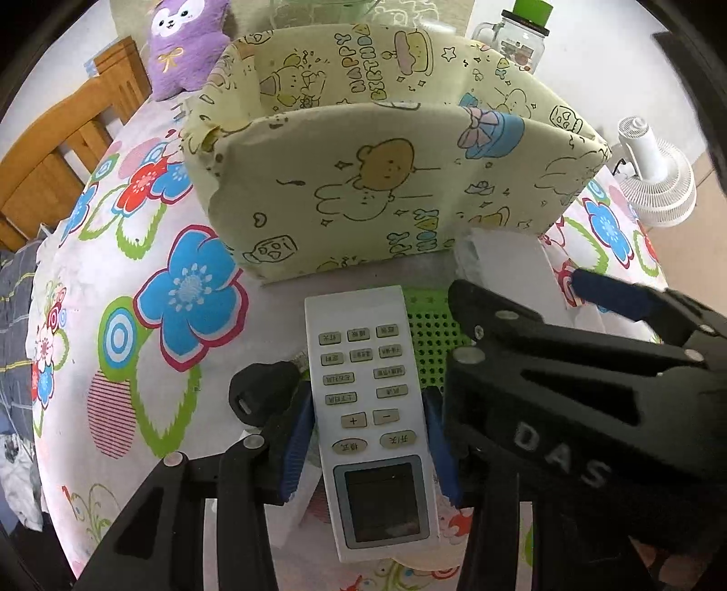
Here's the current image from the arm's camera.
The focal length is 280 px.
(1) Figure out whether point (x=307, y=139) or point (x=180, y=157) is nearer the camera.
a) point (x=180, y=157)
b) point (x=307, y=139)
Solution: b
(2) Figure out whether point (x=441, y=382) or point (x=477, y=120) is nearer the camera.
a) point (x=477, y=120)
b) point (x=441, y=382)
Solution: a
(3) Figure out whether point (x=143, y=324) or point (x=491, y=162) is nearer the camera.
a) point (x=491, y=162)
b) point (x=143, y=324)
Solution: a
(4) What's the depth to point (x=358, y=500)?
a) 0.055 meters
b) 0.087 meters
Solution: b
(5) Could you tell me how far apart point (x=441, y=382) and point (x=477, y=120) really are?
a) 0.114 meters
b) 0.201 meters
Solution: a
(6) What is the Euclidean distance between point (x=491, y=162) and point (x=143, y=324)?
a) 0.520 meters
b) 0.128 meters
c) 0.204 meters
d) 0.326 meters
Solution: c
